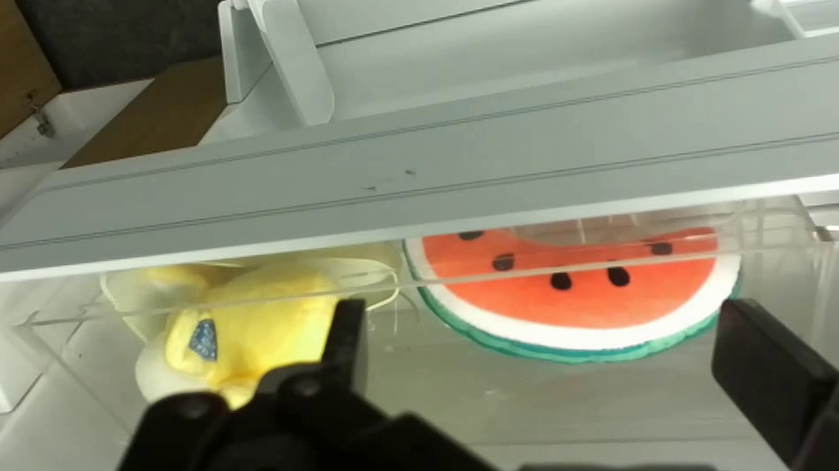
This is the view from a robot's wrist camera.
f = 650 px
physical length of the red watermelon-slice plush (centimetres): 12.0
